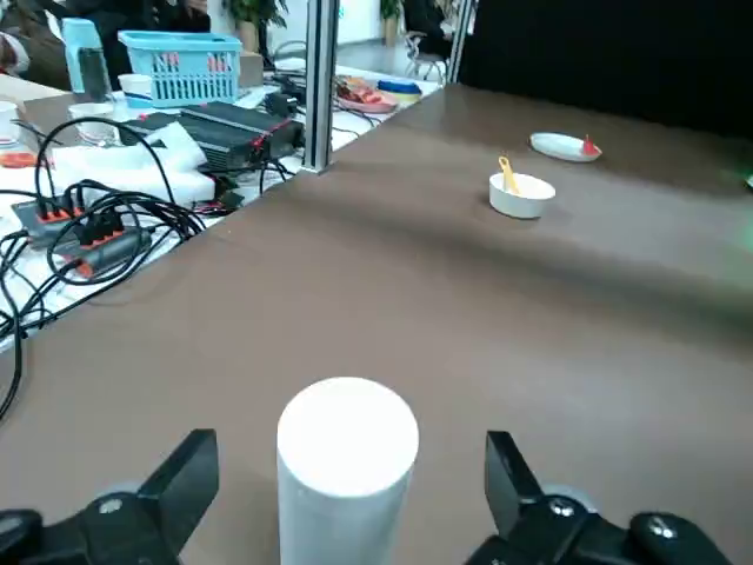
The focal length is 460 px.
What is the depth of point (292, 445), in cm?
18.4
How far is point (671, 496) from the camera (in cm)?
38.4
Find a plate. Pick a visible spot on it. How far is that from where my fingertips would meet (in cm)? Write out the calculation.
Where the fingertips would meet: pixel (354, 437), depth: about 15.6 cm
Plate: pixel (558, 146), depth: about 118.9 cm
Ahead = object depth - fingertip depth = 118.9 - 15.6 = 103.3 cm
Right of the fingertips: about 47.8 cm
Down from the fingertips: about -42.4 cm
Distance = sqrt(ahead^2 + right^2 + down^2) = sqrt(103.3^2 + 47.8^2 + (-42.4)^2) = 121.5 cm
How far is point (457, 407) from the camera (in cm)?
44.1
